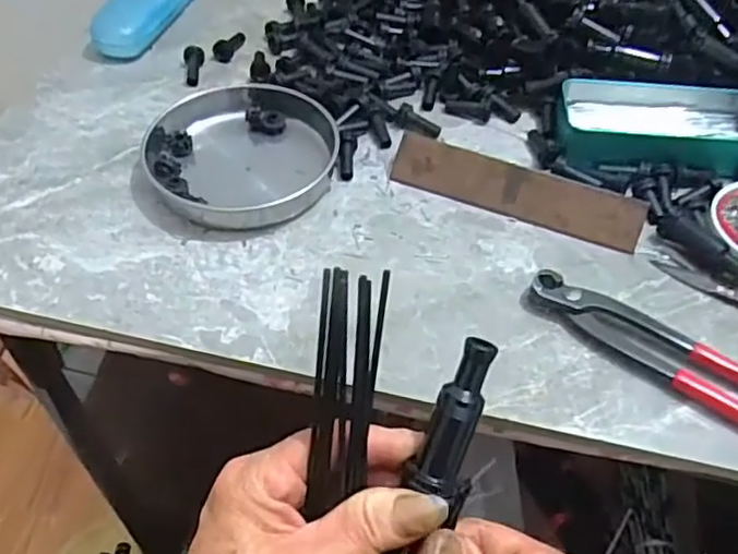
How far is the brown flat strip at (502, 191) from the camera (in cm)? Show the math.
Opposite edges: (394, 155), (641, 229)
Physical size ~ 18.5 cm
Apparent size = sqrt((641 - 394)**2 + (229 - 155)**2) = 258 px
Focal length ~ 690 px
Depth = focal length * physical size / apparent size = 690 * 18.5 / 258 = 49.5 cm
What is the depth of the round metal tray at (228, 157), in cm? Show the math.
Opposite edges: (140, 157), (338, 157)
Physical size ~ 14.8 cm
Apparent size = 338 - 140 = 198 px
Depth = focal length * physical size / apparent size = 690 * 14.8 / 198 = 51.6 cm
